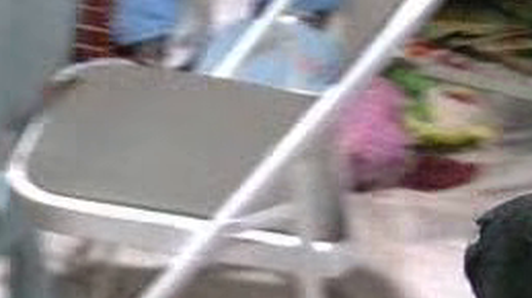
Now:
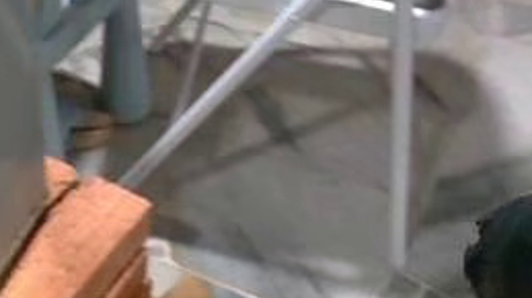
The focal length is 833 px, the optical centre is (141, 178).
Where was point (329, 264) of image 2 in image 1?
out of view
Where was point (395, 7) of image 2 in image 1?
[297, 242]
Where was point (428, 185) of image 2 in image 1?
out of view
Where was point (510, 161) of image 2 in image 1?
out of view
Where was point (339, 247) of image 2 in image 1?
out of view
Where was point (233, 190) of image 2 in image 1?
out of view
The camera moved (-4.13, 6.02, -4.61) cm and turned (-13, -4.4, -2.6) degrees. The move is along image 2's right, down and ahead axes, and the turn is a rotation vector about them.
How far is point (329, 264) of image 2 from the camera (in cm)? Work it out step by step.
Match in image 1: out of view, so can't triangulate
Estimated depth ≈ 107.1 cm
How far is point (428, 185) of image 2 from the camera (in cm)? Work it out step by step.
Match in image 1: out of view, so can't triangulate
Estimated depth ≈ 118.0 cm
